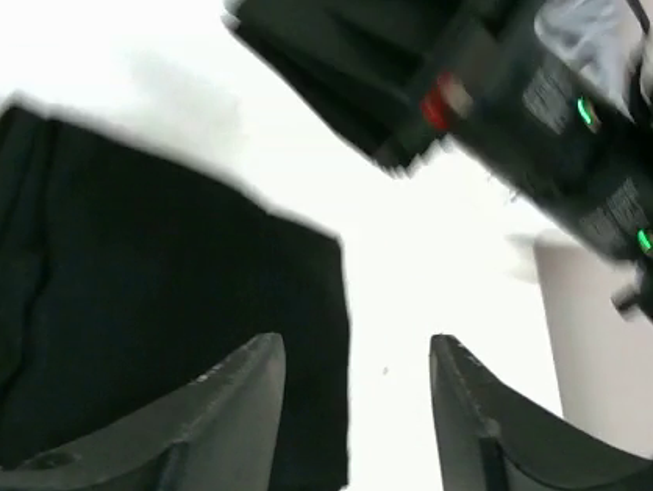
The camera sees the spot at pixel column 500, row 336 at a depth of 0.628 meters.
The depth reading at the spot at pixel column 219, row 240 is 0.344 meters.
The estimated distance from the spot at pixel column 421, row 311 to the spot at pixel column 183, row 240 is 0.250 meters.
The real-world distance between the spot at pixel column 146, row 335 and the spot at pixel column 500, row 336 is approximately 0.434 meters.
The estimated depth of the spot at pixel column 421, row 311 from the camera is 0.512 meters.
